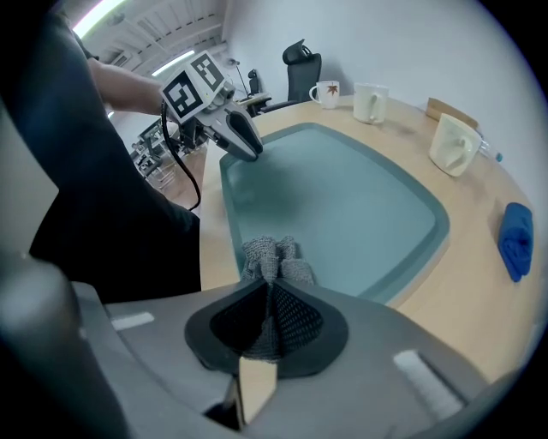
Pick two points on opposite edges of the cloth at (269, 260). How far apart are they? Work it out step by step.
Actual span ≈ 5.3 cm
Edge pixels: (246, 260), (303, 260)
Span in the image = 303 - 246 = 57 px
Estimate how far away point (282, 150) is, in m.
0.24
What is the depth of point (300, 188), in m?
0.17
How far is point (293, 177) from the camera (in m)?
0.19
